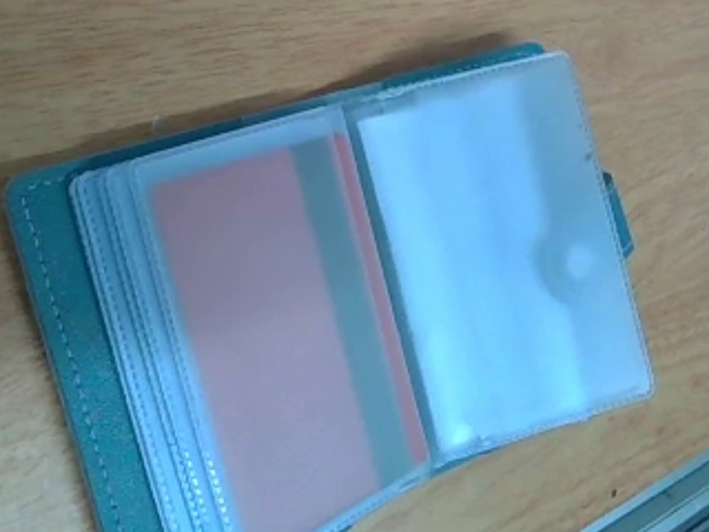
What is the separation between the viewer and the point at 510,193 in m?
0.228

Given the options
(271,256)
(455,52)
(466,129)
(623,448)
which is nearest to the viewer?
(271,256)

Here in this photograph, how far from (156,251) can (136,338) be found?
0.018 m

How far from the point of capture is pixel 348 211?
209 mm

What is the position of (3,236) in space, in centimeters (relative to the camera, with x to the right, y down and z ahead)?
(-7.2, -0.6, 17.5)

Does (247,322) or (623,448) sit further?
(623,448)

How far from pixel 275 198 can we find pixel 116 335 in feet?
0.152

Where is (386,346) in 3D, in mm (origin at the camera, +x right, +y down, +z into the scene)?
(8, 19, 216)

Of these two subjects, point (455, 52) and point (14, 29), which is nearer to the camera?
point (14, 29)

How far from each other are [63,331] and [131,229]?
0.96 inches

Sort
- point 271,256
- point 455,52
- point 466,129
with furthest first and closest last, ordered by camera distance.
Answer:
point 455,52 → point 466,129 → point 271,256

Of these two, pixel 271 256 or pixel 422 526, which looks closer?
pixel 271 256

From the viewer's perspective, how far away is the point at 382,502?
216 millimetres

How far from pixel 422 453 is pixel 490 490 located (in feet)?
0.134

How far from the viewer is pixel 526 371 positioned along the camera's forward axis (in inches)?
9.09

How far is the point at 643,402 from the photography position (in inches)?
11.54

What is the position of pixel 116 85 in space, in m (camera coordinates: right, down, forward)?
(-0.053, -0.040, 0.188)

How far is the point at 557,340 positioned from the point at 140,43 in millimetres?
129

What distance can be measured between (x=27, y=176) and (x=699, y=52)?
24.6cm

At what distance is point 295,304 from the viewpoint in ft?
0.658

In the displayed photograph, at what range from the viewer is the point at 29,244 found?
172 mm

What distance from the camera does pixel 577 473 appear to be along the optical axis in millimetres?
274

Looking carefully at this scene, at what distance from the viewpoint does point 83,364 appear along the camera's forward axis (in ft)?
0.585
